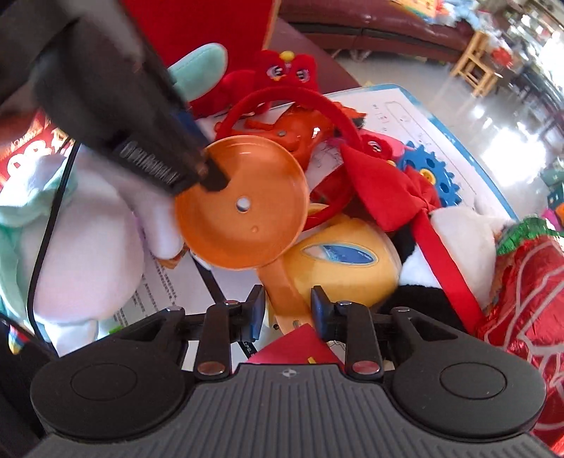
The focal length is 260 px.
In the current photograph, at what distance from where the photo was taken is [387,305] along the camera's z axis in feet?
0.601

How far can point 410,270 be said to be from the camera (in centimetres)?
17.7

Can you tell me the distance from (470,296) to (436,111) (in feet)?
5.358

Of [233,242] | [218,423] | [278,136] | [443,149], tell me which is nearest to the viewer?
[218,423]

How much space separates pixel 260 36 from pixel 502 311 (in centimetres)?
33.0

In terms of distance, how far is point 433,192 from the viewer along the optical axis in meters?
0.245

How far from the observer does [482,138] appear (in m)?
1.368

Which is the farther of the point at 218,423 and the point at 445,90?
the point at 445,90

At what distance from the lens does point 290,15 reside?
2.840ft

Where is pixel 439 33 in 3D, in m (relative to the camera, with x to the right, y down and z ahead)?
(1.102, -1.443, 1.297)

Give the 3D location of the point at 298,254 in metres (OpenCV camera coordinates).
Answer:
(0.006, 0.017, 0.179)

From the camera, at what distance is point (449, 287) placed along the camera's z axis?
14.6 cm

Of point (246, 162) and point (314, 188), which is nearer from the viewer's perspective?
point (246, 162)

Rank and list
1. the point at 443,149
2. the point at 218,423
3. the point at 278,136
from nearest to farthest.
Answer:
the point at 218,423
the point at 278,136
the point at 443,149

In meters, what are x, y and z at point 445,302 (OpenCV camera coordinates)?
(0.103, 0.048, 0.148)

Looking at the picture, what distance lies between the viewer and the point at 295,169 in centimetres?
17.5

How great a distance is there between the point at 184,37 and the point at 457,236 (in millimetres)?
294

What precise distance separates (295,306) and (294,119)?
17.7cm

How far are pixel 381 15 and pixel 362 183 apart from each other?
1.540m

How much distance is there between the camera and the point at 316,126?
0.242 metres

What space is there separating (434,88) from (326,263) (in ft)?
6.454

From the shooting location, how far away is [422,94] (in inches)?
54.46

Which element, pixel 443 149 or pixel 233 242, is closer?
pixel 233 242
